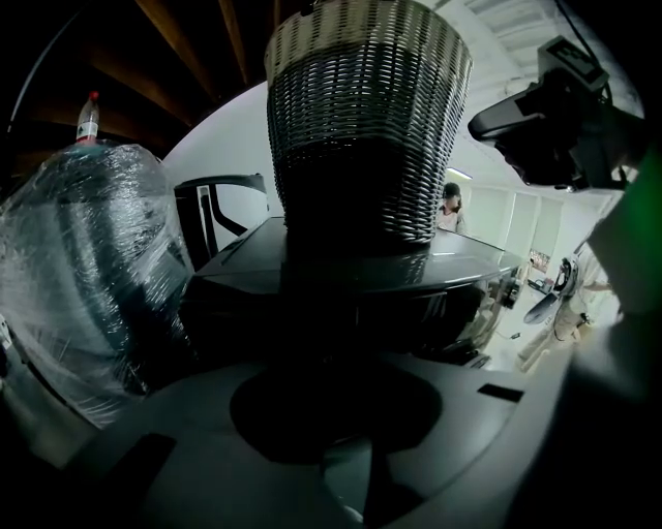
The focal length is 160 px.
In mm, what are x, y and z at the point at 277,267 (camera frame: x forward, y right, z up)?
(142, -48, -1)

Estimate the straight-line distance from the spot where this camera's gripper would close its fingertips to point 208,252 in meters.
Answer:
1.047

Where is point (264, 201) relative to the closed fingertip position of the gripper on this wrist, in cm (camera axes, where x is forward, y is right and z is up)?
(85.2, -44.5, 48.4)

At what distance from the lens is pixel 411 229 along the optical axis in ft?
0.690

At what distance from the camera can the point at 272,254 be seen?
0.535ft

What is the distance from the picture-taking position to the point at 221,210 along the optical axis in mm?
787

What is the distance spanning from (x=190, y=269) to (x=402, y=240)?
698mm

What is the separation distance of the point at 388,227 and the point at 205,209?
1009mm

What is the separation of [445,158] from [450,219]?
56.07 inches

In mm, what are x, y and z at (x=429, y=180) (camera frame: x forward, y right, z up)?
(192, 149, 128)

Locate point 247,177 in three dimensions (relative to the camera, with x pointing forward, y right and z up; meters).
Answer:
(0.831, -0.507, 0.553)

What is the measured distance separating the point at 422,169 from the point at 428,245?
113 mm

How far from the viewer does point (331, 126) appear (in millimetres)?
155

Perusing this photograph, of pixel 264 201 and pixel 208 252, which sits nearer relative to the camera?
pixel 208 252

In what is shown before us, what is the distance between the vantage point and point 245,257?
15.7cm

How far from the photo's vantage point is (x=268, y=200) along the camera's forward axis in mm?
1145

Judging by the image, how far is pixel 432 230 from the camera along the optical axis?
0.768 ft

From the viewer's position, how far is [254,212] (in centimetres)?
90.5

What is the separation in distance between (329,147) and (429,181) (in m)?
0.153

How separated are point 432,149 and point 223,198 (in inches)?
39.33

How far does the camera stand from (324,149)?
0.565 feet
